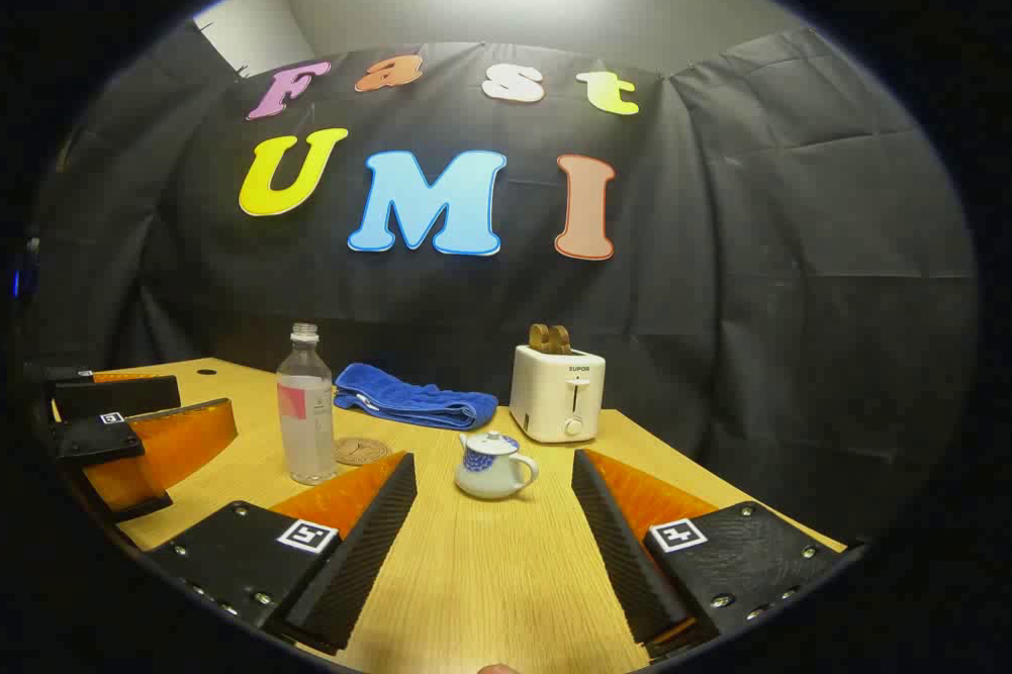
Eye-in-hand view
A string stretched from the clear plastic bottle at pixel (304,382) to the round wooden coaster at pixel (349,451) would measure 6.4 in.
